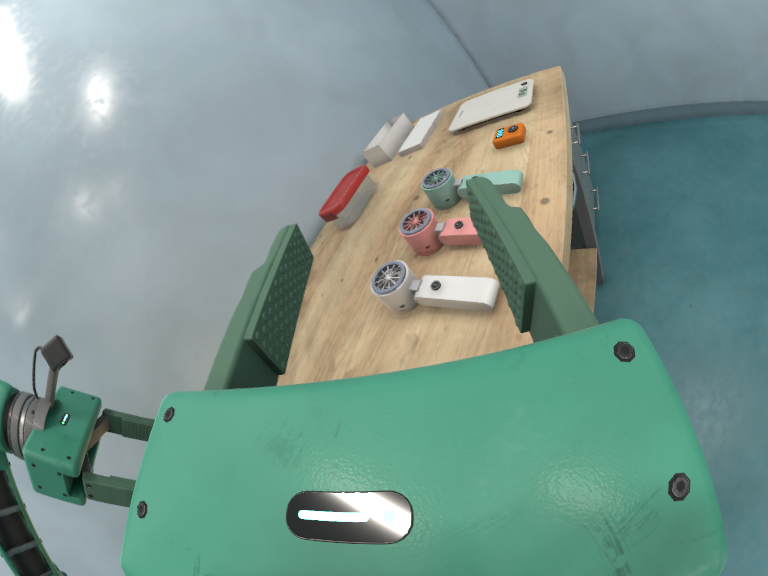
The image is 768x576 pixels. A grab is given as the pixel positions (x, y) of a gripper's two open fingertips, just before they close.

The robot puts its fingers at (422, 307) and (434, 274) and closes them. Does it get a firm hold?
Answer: Yes

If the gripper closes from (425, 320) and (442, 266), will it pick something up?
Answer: Yes

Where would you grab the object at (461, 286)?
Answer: [[426, 318], [428, 268]]

